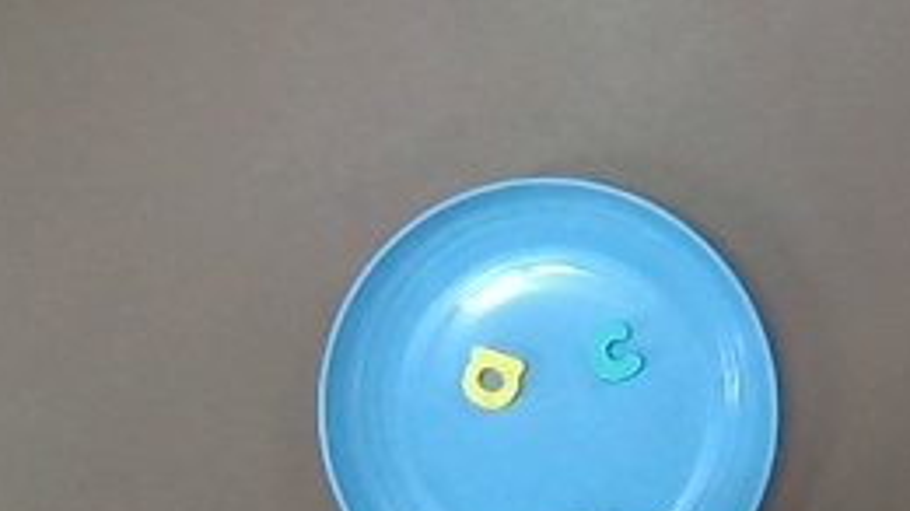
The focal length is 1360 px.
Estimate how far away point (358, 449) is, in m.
0.591
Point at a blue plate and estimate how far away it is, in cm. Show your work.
Position in the image: (551, 404)
Edges: (320, 411), (775, 411)
Span in pixels = 775 − 320 = 455 px
Actual span ≈ 19.6 cm
Depth = focal length × actual span / span in pixels = 1360 × 19.6 / 455 = 58.6 cm
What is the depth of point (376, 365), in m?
0.597
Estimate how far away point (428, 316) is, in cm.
60.1
